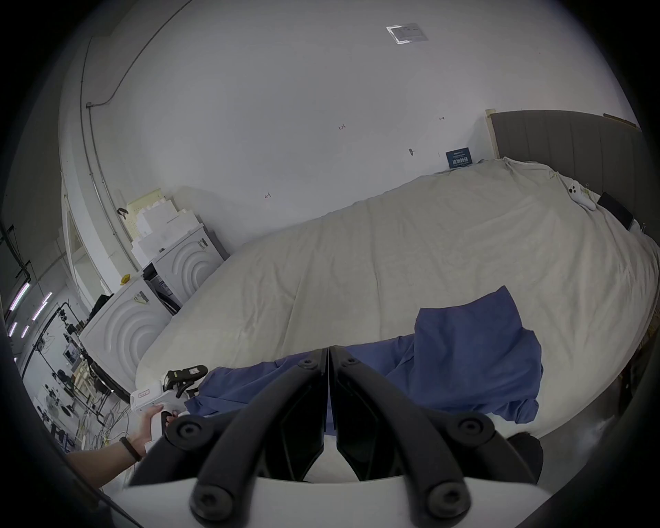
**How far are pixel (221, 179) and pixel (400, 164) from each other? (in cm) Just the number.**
125.4

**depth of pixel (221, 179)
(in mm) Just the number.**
1236

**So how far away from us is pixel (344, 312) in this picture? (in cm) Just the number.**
41.3

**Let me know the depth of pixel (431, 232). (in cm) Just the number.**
51.4

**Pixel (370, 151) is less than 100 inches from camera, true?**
yep

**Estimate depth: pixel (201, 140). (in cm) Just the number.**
106.7

